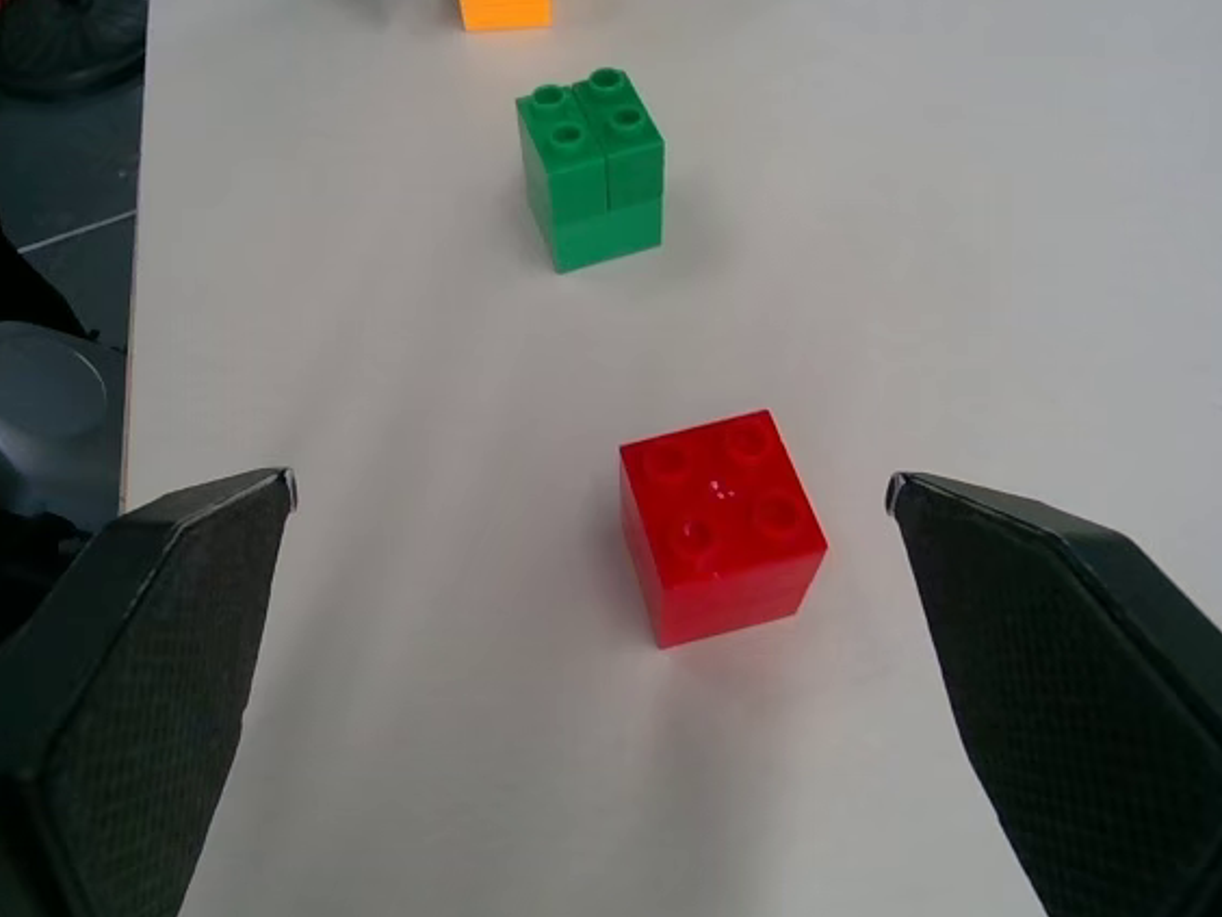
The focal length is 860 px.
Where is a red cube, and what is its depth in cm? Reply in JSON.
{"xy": [722, 534], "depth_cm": 15.2}
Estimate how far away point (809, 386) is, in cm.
20.8
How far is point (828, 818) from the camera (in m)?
0.154
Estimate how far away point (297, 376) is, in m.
0.223
